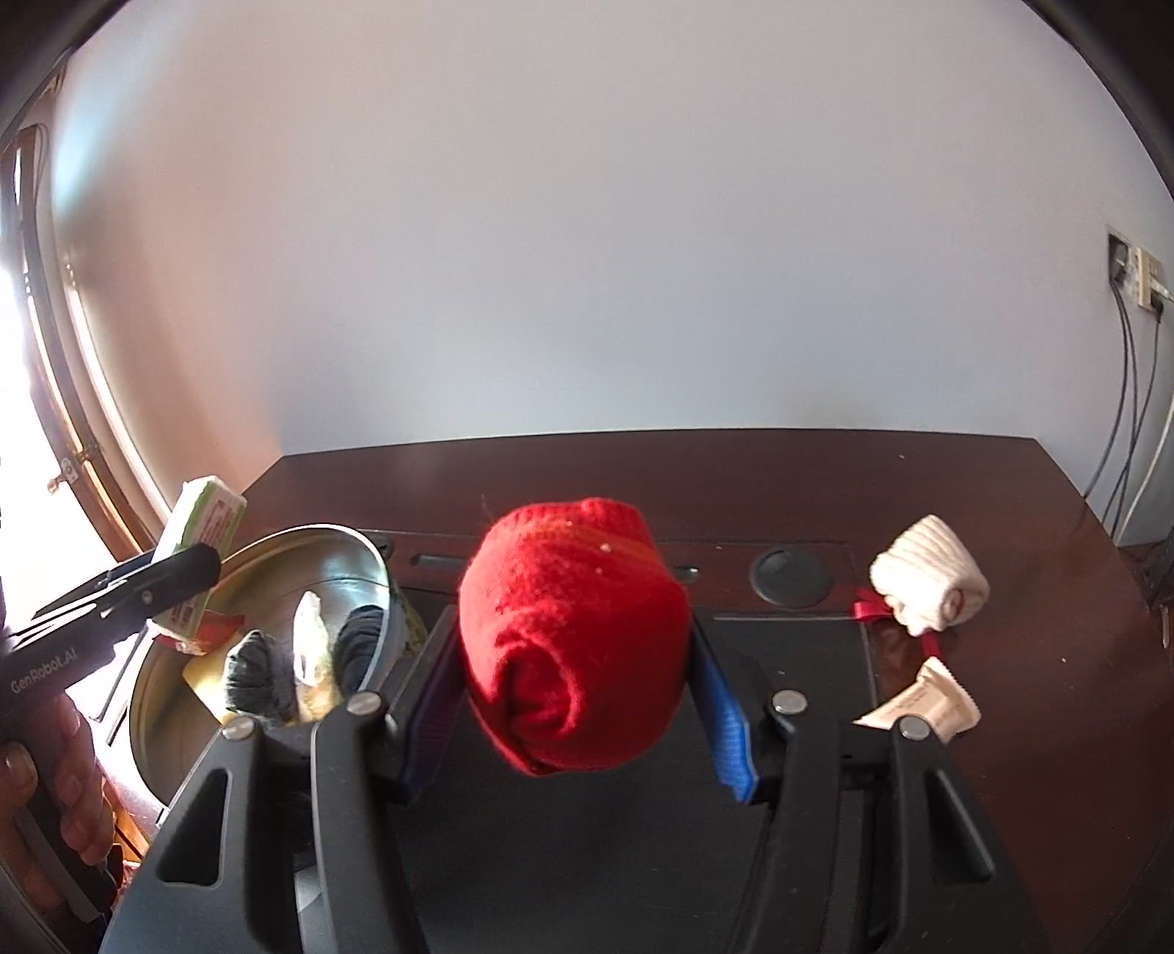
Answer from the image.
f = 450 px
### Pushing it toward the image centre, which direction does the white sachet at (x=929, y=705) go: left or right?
Left.

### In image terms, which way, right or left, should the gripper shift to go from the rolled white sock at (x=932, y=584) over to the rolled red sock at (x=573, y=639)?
Left.

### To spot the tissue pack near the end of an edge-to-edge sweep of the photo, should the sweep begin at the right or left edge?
Right.

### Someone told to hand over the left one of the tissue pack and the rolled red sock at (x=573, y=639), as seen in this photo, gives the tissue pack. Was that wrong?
No.

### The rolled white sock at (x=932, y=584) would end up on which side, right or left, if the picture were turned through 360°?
Right.

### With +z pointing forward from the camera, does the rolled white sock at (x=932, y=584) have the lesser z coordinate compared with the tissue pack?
No.

